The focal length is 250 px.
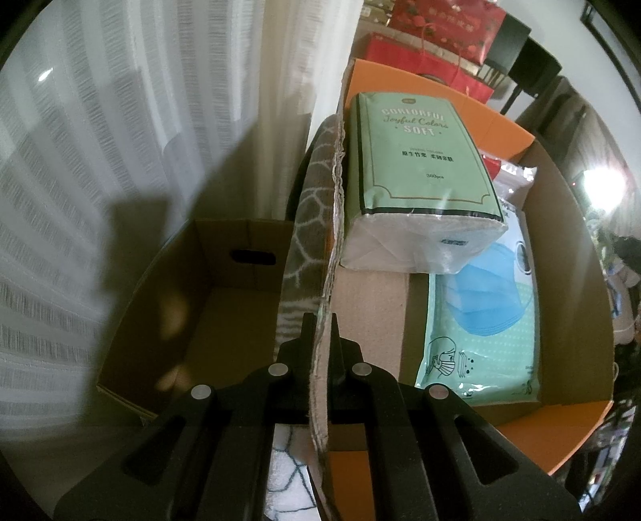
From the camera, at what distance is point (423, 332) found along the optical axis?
0.544 feet

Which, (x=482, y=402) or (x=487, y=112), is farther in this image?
(x=487, y=112)

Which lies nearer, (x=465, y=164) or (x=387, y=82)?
(x=465, y=164)

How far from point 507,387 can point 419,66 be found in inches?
24.28

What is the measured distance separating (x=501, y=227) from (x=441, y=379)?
11.4cm

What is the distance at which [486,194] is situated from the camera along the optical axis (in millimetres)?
117

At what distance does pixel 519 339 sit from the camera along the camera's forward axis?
0.160 m

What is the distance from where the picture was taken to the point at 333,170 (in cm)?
12.1

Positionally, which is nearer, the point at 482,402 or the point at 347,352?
the point at 347,352

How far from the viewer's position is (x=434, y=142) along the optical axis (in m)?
0.133

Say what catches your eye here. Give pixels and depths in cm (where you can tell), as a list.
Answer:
- orange box (569, 432)
- brown cardboard box (208, 304)
- white curtain (120, 139)
- green tissue pack (416, 172): 12.3 cm

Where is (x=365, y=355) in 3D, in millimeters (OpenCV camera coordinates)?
(29, 63, 153)

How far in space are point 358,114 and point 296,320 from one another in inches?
5.62

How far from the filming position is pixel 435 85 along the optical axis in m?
0.179

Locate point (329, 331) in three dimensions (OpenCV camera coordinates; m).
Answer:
(0.004, 0.028, 0.093)

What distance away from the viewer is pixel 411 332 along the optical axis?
6.48 inches

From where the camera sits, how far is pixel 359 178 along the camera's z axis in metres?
0.129

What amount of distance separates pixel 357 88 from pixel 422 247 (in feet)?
0.523
